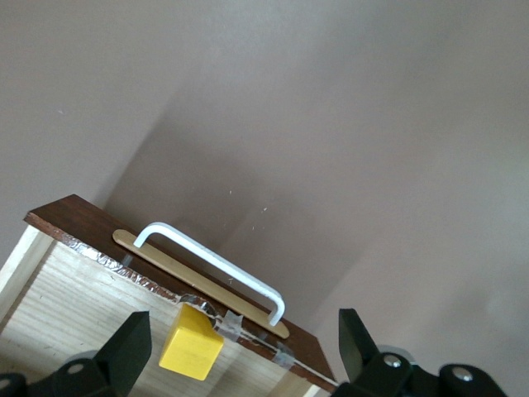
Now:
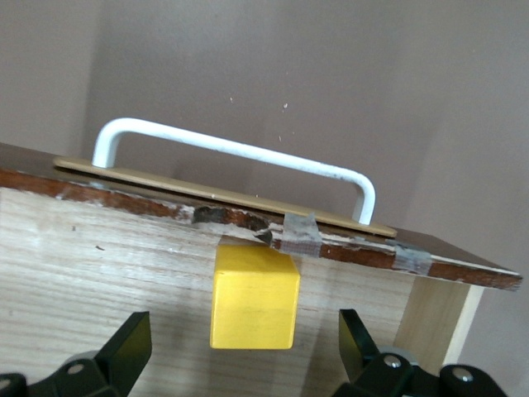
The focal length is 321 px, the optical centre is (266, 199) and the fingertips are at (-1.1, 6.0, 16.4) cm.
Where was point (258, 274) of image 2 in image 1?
[201, 335]
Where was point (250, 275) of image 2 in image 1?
[196, 334]
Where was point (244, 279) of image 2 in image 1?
[192, 335]
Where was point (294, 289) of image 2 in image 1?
[217, 350]
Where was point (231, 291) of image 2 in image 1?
[182, 339]
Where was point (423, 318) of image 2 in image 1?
[289, 387]
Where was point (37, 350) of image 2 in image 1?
[46, 324]
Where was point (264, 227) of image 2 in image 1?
[213, 315]
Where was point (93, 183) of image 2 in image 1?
[128, 255]
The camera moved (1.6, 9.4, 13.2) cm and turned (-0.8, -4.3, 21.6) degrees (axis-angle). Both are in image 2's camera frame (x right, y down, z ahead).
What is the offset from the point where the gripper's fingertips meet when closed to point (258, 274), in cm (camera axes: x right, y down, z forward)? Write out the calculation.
Same point in image 1: (201, 335)
Lens distortion: small
Without the rotation = (201, 335) rotated by (0.8, 4.3, -21.6) degrees = (278, 339)
Disparity in y = 339 - 274 = 65 px
Pixels from centre = 339 - 199 = 140 px
Depth = (focal length * move down - pixels from centre * move ahead) / disparity = (321 * 9.4 - 140 * 13.2) / 65 = (3017.4 - 1848) / 65 = 1169.4 / 65 = 18.0 cm
Right of the camera = (x - centre x) * depth / focal length = (258 - 266) * 18.0 / 321 = -0.4 cm
Down from the camera = (y - centre y) * depth / focal length = (274 - 199) * 18.0 / 321 = 4.2 cm
Offset = (right, down, depth) - fingertips = (-0.4, 4.2, 18.0) - (-1.1, 6.0, 16.4) = (0.7, -1.8, 1.6) cm
If I closed now, would that point be between the fingertips? no
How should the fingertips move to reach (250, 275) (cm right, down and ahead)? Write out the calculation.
Same point in image 1: (196, 334)
Lens distortion: small
Without the rotation = (196, 334) rotated by (0.8, 4.3, -21.6) degrees = (273, 339)
Disparity in y = 339 - 275 = 64 px
Pixels from centre = 339 - 199 = 140 px
Depth = (focal length * move down - pixels from centre * move ahead) / disparity = (321 * 9.4 - 140 * 13.2) / 64 = (3017.4 - 1848) / 64 = 1169.4 / 64 = 18.3 cm
Right of the camera = (x - centre x) * depth / focal length = (250 - 266) * 18.3 / 321 = -0.9 cm
Down from the camera = (y - centre y) * depth / focal length = (275 - 199) * 18.3 / 321 = 4.3 cm
Offset = (right, down, depth) - fingertips = (-0.9, 4.3, 18.3) - (-1.1, 6.0, 16.4) = (0.2, -1.7, 1.9) cm
If I closed now, would that point be between the fingertips? no
